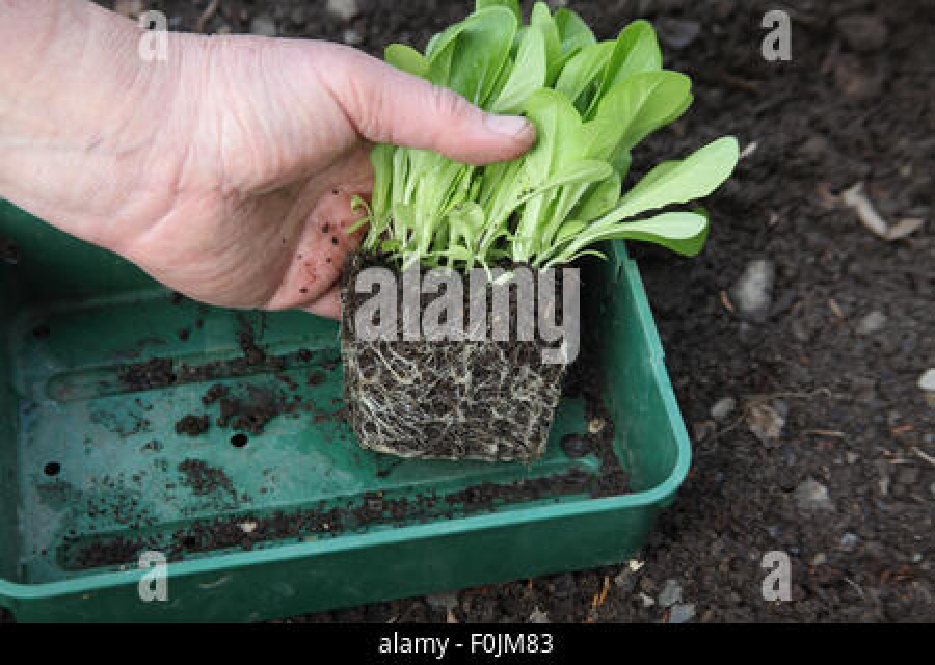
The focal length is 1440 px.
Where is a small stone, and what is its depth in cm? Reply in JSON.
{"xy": [755, 289], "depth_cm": 49.2}
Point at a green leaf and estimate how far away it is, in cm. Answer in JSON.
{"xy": [645, 231], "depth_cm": 42.6}
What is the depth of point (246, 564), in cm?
41.0
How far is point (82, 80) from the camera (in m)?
0.432
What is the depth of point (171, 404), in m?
0.486
